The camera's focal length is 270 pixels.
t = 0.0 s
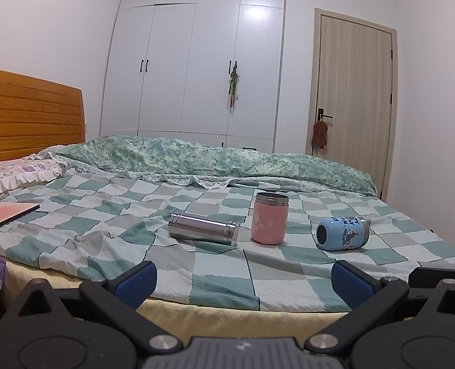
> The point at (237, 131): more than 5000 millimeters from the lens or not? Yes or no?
no
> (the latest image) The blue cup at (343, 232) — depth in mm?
573 millimeters
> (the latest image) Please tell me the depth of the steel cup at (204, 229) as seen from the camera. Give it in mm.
584 millimeters
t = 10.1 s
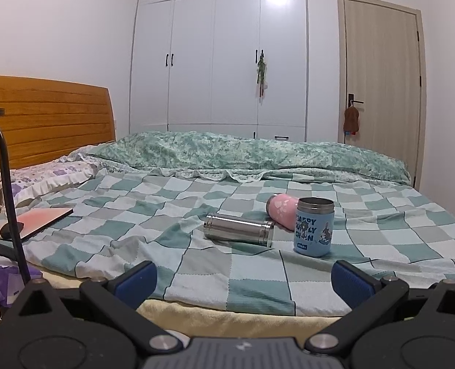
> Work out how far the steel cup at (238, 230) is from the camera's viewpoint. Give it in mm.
587 millimeters
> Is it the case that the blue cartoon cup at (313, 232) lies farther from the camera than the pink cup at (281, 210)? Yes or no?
no
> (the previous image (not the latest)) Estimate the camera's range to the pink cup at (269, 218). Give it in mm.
611 millimeters
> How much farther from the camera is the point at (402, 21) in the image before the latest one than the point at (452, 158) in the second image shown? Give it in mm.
344 millimeters
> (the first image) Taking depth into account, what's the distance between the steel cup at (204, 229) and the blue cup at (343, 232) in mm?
311 millimeters
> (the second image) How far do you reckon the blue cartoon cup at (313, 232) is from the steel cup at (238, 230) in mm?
161 millimeters
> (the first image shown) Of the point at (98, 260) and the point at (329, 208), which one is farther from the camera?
the point at (329, 208)
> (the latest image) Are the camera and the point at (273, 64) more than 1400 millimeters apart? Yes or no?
yes
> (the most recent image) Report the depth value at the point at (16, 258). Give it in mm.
347 millimeters
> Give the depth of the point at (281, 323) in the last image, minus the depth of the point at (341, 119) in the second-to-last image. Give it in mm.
-1984 millimeters
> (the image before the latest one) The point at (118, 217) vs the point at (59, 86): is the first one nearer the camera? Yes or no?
yes
